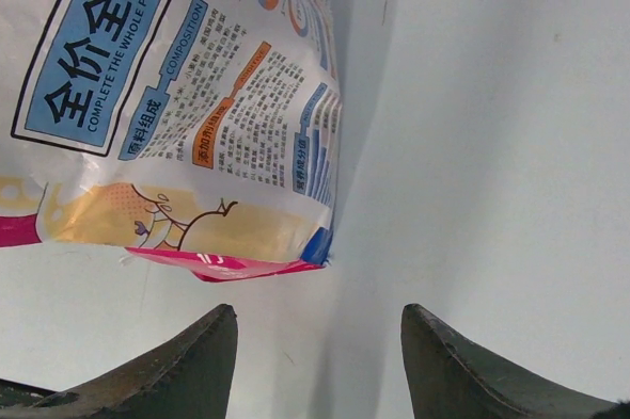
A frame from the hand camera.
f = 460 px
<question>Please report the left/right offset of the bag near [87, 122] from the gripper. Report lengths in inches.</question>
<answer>Left 3.3 in.</answer>
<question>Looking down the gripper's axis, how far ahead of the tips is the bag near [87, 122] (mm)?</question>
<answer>Approximately 62 mm.</answer>
